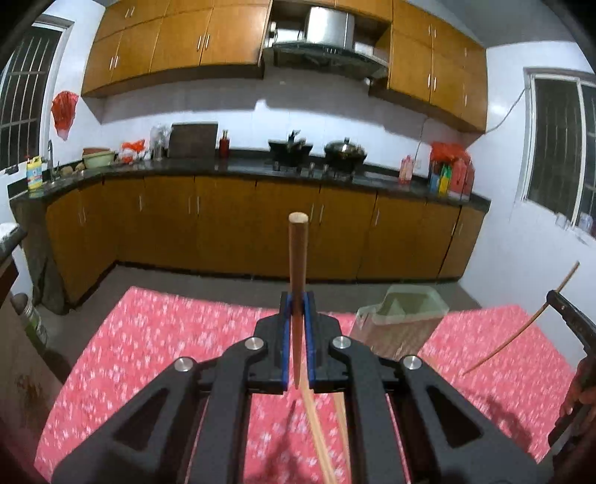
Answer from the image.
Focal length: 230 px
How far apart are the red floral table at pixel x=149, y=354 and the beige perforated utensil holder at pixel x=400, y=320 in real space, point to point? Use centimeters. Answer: 39.3
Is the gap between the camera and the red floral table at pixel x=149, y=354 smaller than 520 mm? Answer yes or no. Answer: yes
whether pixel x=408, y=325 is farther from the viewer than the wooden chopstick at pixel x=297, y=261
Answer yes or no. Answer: yes
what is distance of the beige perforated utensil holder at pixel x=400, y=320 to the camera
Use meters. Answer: 0.263
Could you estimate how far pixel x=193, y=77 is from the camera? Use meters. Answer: 1.343
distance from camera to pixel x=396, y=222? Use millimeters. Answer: 1486
